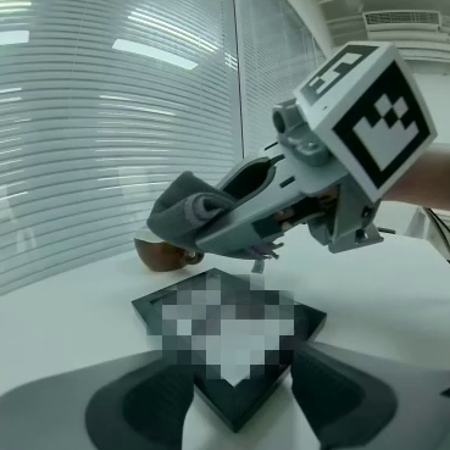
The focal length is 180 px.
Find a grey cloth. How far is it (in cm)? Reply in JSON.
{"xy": [188, 204], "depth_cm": 12.3}
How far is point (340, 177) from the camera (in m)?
0.09
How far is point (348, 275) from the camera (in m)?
0.26
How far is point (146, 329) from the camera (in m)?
0.16
